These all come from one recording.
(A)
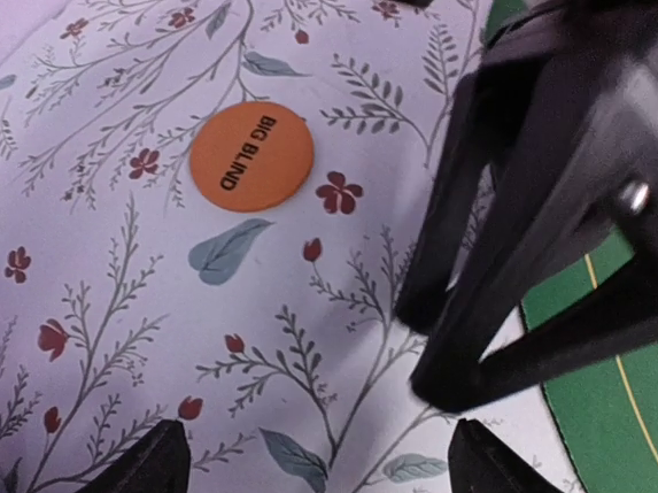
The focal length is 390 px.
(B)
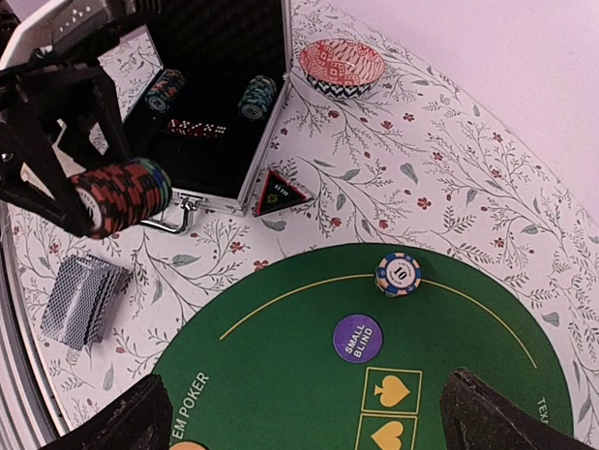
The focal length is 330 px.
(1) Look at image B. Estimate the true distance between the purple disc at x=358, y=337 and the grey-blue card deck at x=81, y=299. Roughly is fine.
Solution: About 28 centimetres
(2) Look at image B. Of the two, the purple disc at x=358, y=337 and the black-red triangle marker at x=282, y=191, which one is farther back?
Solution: The black-red triangle marker
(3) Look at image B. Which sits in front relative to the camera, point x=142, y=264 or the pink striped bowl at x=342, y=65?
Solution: Point x=142, y=264
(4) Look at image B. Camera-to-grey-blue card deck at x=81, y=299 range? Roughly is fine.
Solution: About 29 centimetres
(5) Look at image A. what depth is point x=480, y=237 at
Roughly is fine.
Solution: About 7 centimetres
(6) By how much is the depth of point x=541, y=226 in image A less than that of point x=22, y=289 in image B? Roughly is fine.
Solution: 25 centimetres
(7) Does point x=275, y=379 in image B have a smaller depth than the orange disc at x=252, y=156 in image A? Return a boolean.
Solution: False
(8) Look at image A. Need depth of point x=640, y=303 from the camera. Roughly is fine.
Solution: About 7 centimetres
